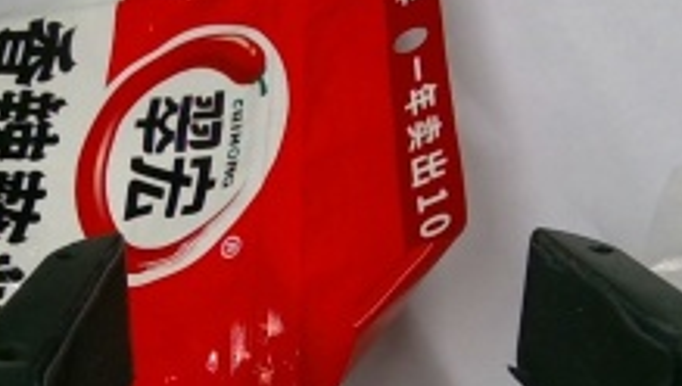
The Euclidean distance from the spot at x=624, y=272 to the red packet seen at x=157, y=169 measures 12.4 cm.
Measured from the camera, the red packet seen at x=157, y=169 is 17.6 cm away.
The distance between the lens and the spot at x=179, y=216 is 16.2 cm.
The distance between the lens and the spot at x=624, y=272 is 8.6 cm.
